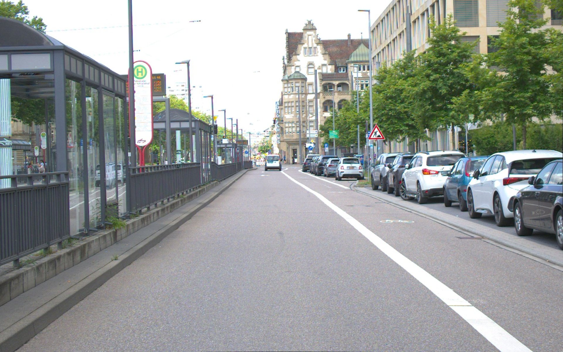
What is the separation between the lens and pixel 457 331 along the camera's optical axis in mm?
8901

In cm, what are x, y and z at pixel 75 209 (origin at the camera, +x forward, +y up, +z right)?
(1294, -48, -263)

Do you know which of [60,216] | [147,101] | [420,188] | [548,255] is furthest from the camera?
[420,188]

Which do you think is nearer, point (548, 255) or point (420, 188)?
point (548, 255)

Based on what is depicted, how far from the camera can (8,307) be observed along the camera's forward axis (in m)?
9.20

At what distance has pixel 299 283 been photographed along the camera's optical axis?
477 inches

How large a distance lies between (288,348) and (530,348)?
6.44 ft

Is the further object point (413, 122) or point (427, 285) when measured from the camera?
point (413, 122)

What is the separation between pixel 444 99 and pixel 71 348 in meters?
43.0

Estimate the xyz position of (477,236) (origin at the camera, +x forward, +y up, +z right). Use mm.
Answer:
(19460, -1242, 3832)

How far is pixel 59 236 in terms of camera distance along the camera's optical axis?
12.1m

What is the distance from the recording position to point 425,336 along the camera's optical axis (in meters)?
8.54

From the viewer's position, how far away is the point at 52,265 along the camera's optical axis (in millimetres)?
11037

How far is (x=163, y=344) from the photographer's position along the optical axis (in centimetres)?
822

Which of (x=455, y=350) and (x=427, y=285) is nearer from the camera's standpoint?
(x=455, y=350)

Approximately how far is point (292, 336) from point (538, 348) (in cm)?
204

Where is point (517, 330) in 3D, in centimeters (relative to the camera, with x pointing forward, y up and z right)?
(892, -140, 212)

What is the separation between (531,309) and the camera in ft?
33.6

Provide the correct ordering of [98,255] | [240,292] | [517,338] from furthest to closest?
[98,255] → [240,292] → [517,338]

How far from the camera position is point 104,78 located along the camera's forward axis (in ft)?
50.7

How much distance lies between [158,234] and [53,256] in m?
6.55

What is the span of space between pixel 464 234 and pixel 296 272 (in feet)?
25.4

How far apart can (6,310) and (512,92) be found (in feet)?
91.8
